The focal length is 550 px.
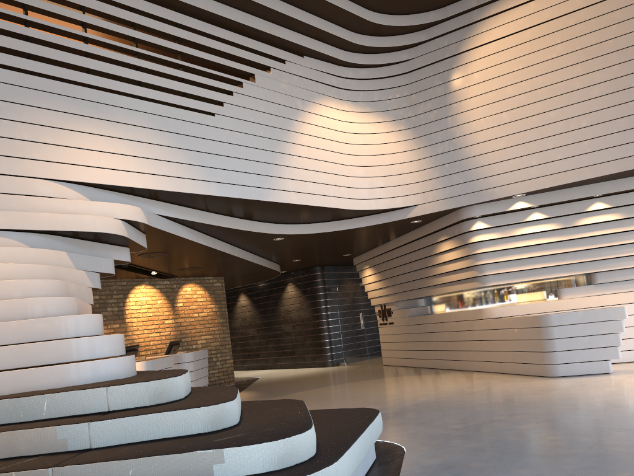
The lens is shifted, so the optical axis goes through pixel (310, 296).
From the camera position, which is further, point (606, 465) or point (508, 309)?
point (508, 309)

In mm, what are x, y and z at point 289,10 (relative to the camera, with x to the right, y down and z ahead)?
(-292, -3942, 7525)

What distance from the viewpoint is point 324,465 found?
3.01 meters

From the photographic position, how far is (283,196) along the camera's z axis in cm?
761

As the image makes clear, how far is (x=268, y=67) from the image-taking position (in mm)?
7811

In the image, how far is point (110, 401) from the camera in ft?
11.6

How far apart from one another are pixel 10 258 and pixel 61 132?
4.85 ft

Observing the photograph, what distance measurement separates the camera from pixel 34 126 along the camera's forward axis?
5.36m

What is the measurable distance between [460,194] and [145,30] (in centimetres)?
499

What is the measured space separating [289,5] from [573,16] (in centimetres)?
395

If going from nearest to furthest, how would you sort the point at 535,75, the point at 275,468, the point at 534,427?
the point at 275,468, the point at 534,427, the point at 535,75

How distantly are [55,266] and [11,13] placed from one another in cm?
256

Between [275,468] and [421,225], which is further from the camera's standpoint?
[421,225]

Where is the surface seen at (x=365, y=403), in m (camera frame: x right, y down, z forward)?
(0.75, 1.45, 7.49)

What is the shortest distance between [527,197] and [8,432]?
7475 mm

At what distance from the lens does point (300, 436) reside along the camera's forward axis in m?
3.09

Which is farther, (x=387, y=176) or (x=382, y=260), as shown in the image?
(x=382, y=260)

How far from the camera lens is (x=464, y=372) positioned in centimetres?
975

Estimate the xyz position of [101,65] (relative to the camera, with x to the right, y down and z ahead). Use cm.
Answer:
(-228, -252, 593)

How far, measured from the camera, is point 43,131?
17.8 feet

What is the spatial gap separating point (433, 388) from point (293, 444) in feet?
18.1

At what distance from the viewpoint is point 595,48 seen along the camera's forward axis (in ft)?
24.5

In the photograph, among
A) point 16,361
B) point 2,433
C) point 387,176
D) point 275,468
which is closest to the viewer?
point 275,468
